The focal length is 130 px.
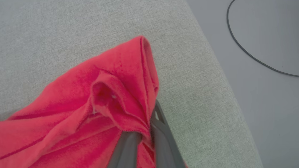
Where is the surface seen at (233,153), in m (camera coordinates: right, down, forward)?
(0.101, 0.083, 0.163)

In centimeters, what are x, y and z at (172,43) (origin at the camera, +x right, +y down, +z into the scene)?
(3.2, -5.7, 18.5)

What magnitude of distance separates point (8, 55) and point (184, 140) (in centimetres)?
27.4

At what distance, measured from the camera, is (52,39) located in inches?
7.14

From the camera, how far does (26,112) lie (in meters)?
0.162

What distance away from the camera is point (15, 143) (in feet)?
0.502

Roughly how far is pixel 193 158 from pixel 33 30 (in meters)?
0.285

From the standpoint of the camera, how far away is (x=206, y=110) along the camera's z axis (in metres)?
0.172

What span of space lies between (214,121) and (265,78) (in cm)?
9.9

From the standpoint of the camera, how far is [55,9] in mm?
191

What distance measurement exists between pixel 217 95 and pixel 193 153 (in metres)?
0.077

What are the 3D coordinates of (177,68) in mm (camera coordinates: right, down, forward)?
(38, -21, 180)

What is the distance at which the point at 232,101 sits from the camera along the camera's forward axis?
0.173m

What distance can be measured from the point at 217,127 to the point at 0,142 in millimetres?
274

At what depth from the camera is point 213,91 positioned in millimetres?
176

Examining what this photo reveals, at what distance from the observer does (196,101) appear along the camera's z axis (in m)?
0.174

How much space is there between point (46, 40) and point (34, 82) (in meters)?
0.062

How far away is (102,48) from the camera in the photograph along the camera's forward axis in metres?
0.178
